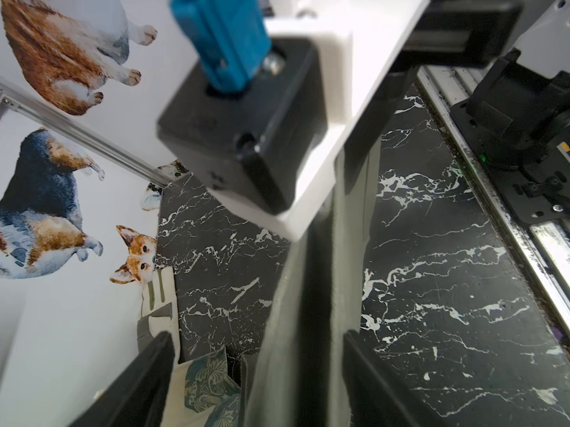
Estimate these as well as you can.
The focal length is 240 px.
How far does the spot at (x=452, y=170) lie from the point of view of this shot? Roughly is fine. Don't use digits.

sixteen inches

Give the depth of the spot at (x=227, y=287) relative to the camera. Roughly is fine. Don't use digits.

twenty inches

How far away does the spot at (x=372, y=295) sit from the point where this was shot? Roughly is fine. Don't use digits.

fifteen inches

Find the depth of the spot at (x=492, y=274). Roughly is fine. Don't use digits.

thirteen inches

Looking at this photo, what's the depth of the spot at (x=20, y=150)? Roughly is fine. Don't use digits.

eighteen inches

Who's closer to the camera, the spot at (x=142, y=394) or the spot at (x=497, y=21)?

the spot at (x=142, y=394)

